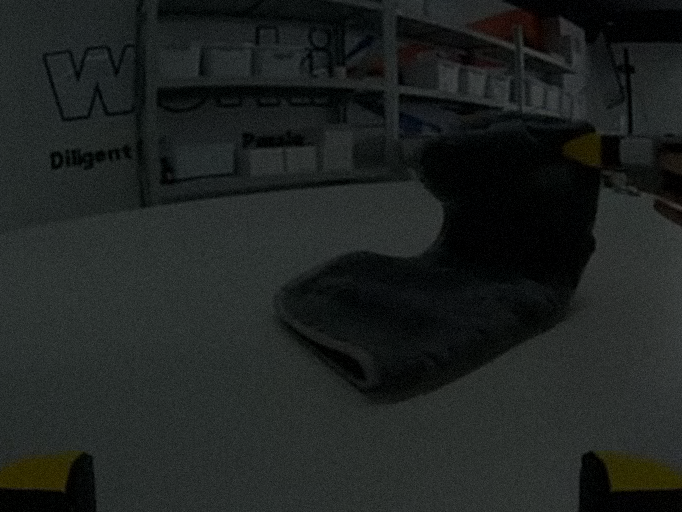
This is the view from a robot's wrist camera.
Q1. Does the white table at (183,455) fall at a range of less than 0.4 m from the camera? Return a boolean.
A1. true

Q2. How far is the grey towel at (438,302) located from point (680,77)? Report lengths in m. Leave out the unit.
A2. 7.33

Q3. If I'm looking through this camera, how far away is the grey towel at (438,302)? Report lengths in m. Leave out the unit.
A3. 0.30

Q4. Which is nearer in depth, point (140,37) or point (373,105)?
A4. point (140,37)

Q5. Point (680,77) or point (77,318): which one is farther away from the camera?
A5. point (680,77)

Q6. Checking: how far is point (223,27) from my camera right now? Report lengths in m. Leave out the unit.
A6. 2.62

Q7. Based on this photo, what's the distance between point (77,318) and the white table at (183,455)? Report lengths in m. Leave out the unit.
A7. 0.24

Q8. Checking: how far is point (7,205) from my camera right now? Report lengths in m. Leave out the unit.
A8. 2.03

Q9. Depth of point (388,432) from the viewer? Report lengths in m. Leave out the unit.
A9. 0.21

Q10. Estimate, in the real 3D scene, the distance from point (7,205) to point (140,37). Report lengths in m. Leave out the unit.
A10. 1.32

